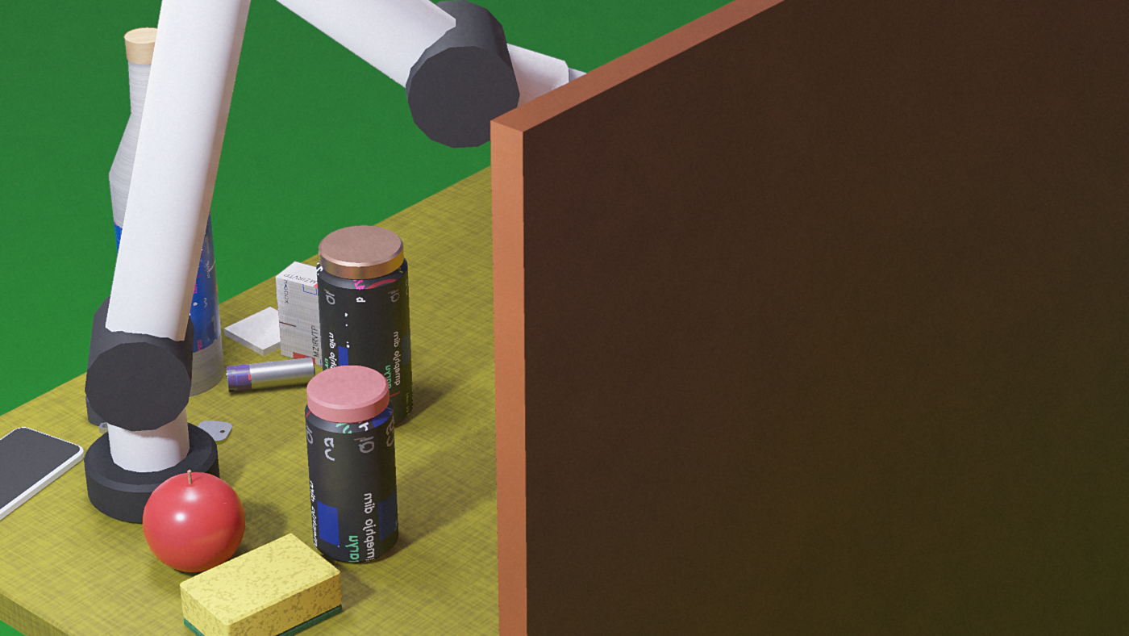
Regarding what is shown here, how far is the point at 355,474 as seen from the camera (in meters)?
1.592

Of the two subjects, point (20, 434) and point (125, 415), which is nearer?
point (125, 415)

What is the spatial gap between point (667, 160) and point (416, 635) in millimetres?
520

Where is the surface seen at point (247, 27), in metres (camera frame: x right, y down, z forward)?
(-0.591, -0.540, 4.206)

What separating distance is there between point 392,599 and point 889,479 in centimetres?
36.3

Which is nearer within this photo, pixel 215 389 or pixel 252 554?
pixel 252 554

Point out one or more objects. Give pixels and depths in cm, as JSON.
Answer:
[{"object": "battery", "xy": [269, 374], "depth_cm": 183.5}, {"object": "jar", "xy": [352, 464], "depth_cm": 158.8}]

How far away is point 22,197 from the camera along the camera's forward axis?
11.810 ft

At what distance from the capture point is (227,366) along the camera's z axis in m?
1.877

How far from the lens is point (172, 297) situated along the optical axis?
161.1cm

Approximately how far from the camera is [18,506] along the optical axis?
1699 millimetres

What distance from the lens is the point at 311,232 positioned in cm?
349.8

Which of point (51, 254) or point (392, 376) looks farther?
point (51, 254)

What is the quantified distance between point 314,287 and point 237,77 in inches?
88.01

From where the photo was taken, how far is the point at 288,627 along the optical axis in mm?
1557

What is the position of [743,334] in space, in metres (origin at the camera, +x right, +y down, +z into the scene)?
(0.103, 0.009, 1.292)

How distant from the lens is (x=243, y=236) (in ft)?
11.430

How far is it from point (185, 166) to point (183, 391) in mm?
174
